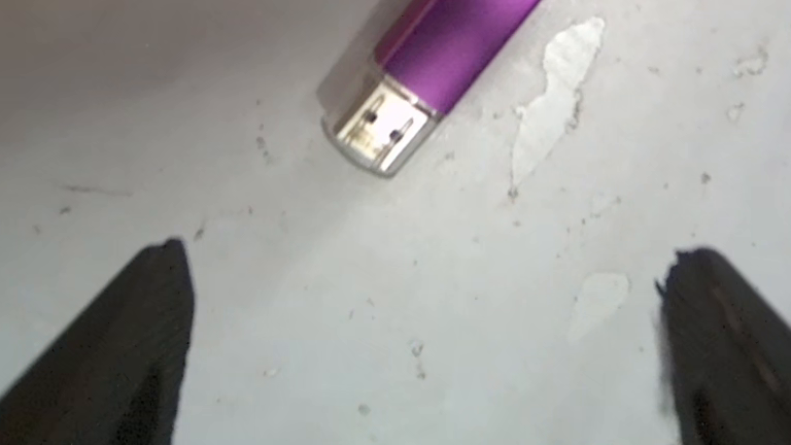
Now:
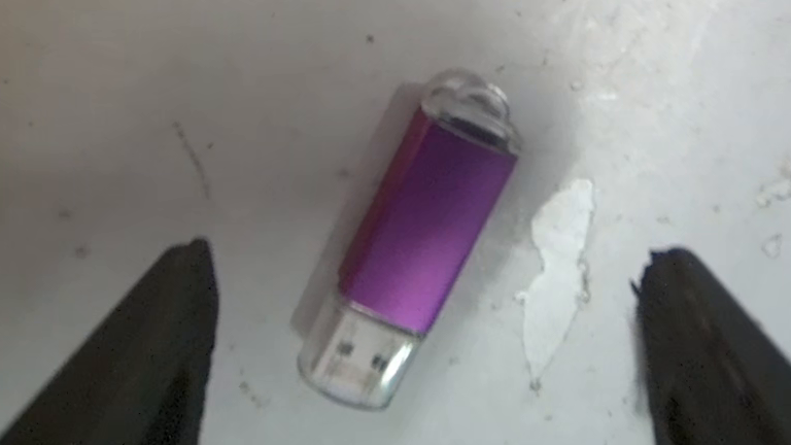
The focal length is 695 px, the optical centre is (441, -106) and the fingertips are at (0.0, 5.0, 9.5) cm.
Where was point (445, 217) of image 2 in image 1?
[484, 19]
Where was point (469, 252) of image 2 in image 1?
[493, 56]
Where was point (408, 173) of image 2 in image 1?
out of view
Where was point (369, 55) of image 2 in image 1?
out of view
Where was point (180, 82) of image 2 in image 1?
out of view
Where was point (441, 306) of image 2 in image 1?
[458, 98]
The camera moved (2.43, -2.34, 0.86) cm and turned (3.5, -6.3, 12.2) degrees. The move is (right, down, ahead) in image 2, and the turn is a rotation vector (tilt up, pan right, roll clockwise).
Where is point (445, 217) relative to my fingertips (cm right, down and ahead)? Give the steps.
Match in image 1: (484, 19)
Lens distortion: small
Without the rotation = (484, 19) rotated by (-3.5, 6.3, -12.2) degrees = (593, 45)
Shift in y = 45 − 217 = -172 px
Pixels from centre = 45 − (-106) = 151 px
Depth = (focal length × move down − pixels from centre × move ahead) / shift = (695 × (-2.34) − 151 × 0.86) / (-172) = (-1626.3 − 129.86) / (-172) = -1756.16 / (-172) = 10.2 cm
Right of the camera ≈ 0.1 cm
Down from the camera ≈ 4.4 cm
From the fingertips = (right, down, depth) − fingertips = (0.1, 4.4, 10.2) − (0.0, 5.0, 9.5) = (0.1, -0.6, 0.7) cm
Between the fingers? maybe
